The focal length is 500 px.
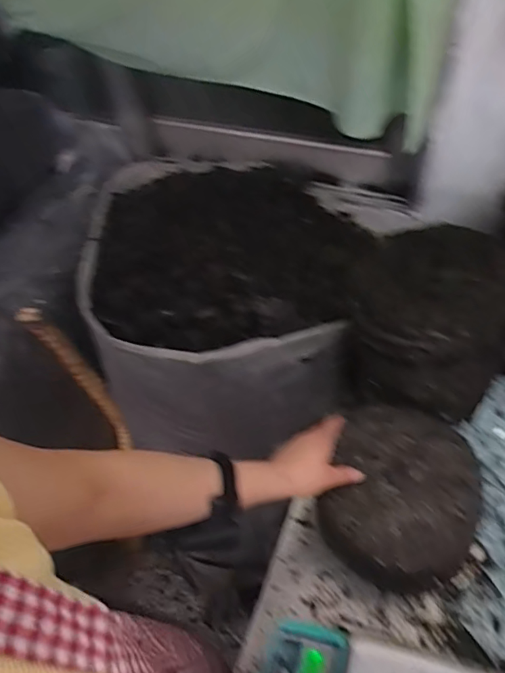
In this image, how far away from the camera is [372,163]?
965 millimetres

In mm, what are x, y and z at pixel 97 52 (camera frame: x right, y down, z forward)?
(-280, -513, 924)

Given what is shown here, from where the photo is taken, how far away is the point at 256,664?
0.618m

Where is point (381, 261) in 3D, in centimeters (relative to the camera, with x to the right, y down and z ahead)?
(17.1, -9.9, 66.6)

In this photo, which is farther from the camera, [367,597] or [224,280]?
[224,280]

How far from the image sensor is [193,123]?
3.337 feet

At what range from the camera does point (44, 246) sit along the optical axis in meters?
0.927

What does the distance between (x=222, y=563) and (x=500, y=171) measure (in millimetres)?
1076

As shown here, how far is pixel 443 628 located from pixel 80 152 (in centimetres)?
109.6

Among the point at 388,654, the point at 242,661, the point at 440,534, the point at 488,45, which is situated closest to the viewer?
the point at 388,654

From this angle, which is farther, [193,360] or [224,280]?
[224,280]

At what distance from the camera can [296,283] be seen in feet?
2.590

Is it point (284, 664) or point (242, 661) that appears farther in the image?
point (242, 661)

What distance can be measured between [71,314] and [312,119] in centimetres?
58.7

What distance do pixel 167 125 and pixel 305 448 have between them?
29.41 inches

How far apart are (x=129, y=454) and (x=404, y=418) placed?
1.190 feet

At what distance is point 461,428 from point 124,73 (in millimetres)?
887

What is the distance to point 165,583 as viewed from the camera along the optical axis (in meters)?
1.280

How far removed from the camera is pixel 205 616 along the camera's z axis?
1.246 metres

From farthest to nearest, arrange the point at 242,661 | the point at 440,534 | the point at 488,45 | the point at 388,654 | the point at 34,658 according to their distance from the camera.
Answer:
the point at 488,45 → the point at 242,661 → the point at 440,534 → the point at 388,654 → the point at 34,658

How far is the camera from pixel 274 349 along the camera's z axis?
710 millimetres

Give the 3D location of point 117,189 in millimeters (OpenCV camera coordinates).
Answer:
(-259, -283, 978)

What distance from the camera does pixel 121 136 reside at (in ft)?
3.536
